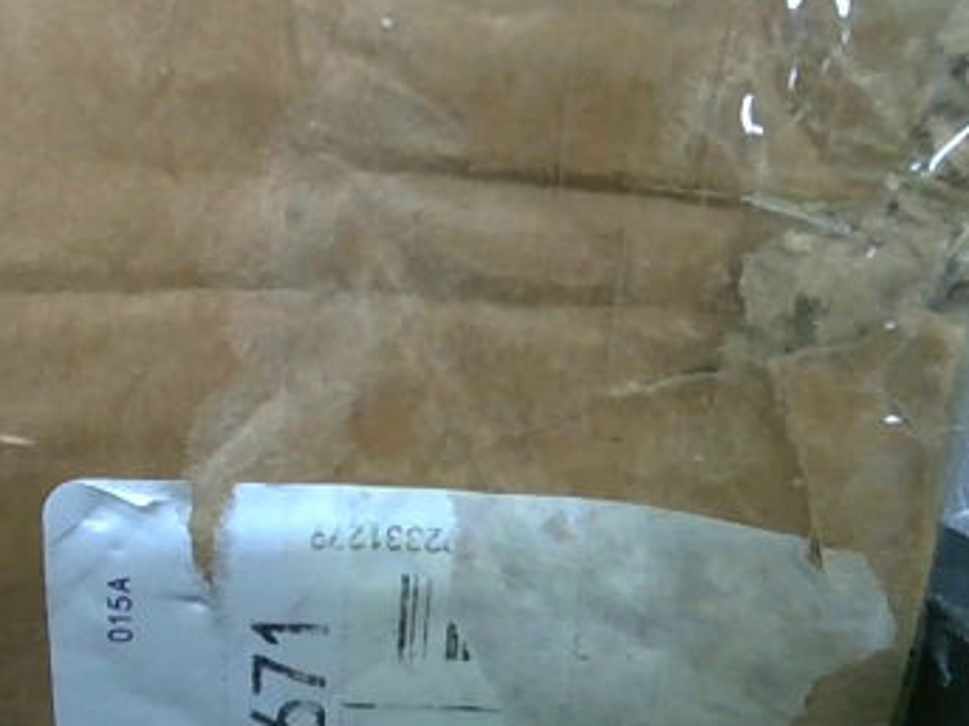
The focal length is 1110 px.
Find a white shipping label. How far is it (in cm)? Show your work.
Position in the image: (427, 710)
Endpoints: (57, 720), (789, 720)
Size in the image = 789 - 57 = 732 px
Actual size ~ 5.4 cm
Distance = focal length * actual size / size in the image = 1110 * 5.4 / 732 = 8.2 cm
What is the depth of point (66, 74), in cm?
6.7
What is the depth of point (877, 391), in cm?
7.4
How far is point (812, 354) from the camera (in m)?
0.073
